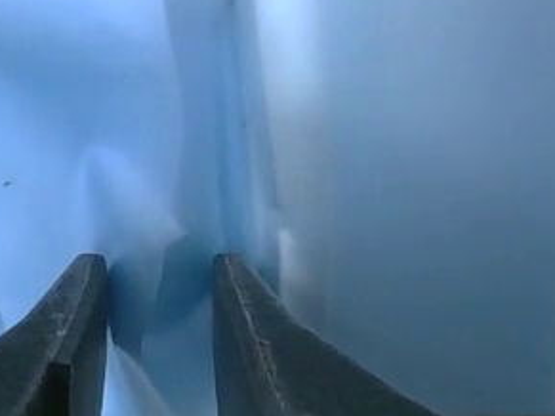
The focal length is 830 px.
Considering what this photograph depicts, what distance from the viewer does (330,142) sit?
134 millimetres

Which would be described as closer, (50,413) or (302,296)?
(50,413)

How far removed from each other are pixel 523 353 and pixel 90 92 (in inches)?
3.28

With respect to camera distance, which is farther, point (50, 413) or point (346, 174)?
point (346, 174)

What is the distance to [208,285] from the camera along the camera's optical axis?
0.144 metres

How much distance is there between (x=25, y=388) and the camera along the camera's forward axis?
8.3cm

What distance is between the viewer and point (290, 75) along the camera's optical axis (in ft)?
0.431

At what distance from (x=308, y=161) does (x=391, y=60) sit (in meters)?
0.020

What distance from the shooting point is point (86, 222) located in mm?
144

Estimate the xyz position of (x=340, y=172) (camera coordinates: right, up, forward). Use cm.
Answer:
(1.0, 0.6, 13.5)

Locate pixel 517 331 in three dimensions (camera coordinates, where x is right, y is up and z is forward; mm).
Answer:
(38, -20, 141)

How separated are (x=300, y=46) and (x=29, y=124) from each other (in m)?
0.049

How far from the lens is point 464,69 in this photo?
12.9cm

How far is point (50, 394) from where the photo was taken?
8.4 cm

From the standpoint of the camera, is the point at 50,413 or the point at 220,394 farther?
the point at 220,394

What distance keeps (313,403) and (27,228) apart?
0.082 m

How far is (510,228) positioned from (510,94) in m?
0.021

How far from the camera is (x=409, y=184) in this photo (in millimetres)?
135

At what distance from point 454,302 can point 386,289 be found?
11mm

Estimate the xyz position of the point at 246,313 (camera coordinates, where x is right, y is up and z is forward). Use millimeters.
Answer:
(-4, -14, 113)

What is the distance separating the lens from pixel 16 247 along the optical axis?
0.149 meters
